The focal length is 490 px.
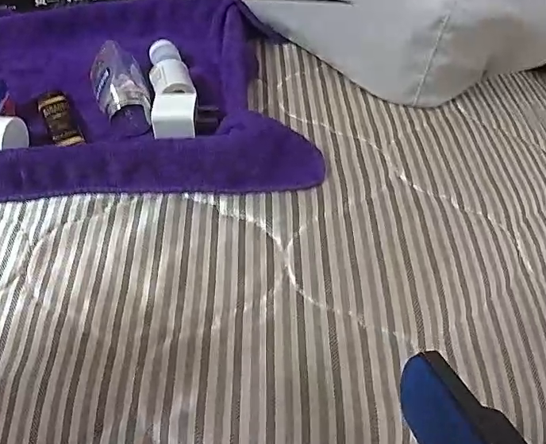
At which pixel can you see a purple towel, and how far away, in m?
(57,171), 0.276 m

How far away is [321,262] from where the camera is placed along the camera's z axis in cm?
27.5

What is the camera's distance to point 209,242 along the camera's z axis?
27.9cm

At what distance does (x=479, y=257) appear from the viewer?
28.0cm

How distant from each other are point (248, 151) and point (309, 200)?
0.049m

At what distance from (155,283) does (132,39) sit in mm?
259

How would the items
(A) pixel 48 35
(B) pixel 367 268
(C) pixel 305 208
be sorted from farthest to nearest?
(A) pixel 48 35
(C) pixel 305 208
(B) pixel 367 268

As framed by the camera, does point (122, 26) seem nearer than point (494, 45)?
No

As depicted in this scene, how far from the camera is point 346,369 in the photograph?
0.233 m

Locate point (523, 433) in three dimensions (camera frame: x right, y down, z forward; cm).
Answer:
(13.2, 10.6, 21.1)

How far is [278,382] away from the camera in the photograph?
0.227 meters

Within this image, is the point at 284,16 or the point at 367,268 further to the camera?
the point at 284,16

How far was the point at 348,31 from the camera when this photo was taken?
0.346m

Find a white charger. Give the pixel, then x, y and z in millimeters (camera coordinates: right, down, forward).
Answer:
(176, 112), at (-62, -72, 309)

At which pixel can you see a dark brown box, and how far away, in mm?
(59, 117), 325 mm

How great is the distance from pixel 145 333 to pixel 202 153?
108 mm

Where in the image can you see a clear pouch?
(118,84)

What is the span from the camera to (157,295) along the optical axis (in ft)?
0.841

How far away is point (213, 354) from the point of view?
235 mm

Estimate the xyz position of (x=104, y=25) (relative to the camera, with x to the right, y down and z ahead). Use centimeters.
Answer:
(-15.1, -18.3, 40.6)

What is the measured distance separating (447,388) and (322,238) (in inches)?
7.52
